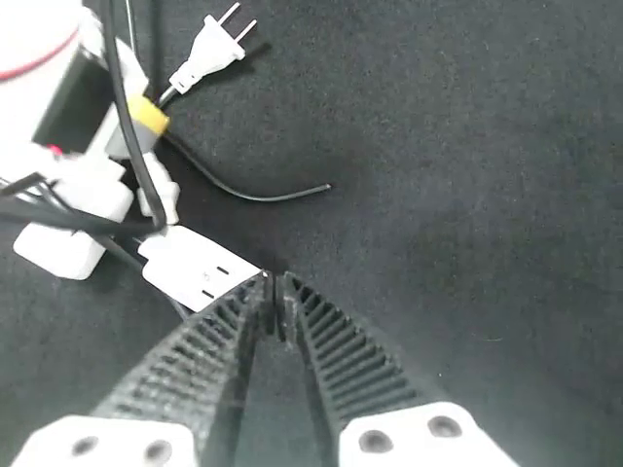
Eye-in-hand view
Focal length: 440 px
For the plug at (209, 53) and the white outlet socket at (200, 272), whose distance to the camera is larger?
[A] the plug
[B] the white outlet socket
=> A
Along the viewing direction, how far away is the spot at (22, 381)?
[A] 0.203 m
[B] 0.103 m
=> A
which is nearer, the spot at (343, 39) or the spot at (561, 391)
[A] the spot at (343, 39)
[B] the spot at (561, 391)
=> B
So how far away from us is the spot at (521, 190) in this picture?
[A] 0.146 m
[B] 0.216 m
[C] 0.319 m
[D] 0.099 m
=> B
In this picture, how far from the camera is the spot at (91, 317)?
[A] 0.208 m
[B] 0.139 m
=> A
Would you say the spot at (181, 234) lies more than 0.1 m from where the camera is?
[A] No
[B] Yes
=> B
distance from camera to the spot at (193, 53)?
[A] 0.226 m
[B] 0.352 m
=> A
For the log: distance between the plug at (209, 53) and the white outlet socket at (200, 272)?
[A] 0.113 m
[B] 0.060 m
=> A
